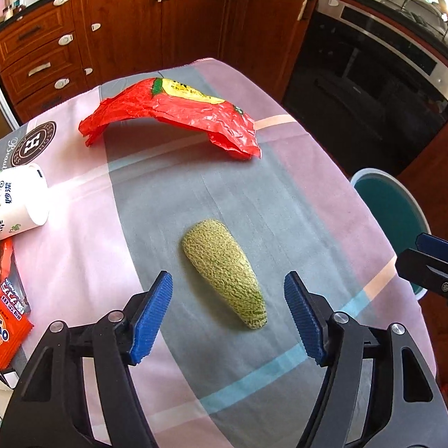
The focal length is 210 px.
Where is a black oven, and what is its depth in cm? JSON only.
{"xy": [365, 90], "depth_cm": 48.9}
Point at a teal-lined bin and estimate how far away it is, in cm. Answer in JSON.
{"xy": [392, 212], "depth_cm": 33.7}
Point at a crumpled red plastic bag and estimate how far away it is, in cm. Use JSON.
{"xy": [170, 112], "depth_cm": 14.8}
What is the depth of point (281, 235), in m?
0.164
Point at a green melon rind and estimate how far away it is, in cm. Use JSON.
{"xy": [224, 272], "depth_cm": 12.9}
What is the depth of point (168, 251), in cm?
14.7
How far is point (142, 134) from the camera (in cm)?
19.5
